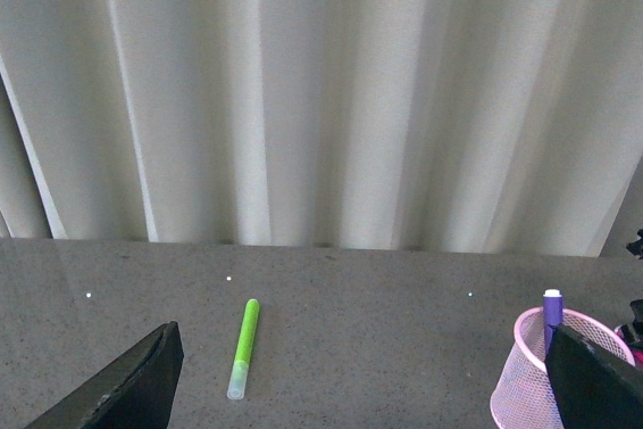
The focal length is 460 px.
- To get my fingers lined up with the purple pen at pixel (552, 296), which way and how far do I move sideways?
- 19.4cm right, more or less.
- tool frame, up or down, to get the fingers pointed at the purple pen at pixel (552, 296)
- Shift down.
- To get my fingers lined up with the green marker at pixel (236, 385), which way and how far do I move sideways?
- 8.6cm left, more or less.
